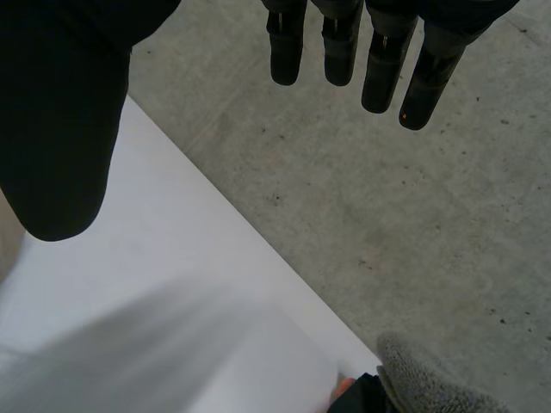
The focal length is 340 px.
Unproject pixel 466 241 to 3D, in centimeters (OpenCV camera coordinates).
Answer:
(33.8, 6.6, 58.8)

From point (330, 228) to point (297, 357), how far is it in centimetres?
28.3

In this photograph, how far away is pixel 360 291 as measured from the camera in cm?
64.1

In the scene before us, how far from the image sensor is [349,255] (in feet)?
2.11

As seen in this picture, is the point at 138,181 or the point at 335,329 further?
the point at 335,329

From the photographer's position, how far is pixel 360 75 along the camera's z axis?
2.024ft

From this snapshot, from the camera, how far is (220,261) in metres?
0.46

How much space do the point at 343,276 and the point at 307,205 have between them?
15.3 cm

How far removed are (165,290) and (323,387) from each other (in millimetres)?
228

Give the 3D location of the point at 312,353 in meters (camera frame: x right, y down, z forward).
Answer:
(0.055, 0.203, 0.458)

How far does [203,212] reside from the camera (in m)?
0.55

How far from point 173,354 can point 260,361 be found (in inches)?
4.38

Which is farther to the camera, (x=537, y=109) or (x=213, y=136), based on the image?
(x=213, y=136)

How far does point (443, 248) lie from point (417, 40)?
0.37 metres

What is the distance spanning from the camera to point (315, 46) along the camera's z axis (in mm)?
635

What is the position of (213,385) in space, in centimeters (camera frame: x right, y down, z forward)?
(-5.0, 15.4, 28.6)

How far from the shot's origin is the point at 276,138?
26.20 inches

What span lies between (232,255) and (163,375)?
0.25m

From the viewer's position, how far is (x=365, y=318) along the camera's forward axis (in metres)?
0.64

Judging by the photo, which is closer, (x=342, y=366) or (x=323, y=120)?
(x=342, y=366)

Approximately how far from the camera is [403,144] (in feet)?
1.99
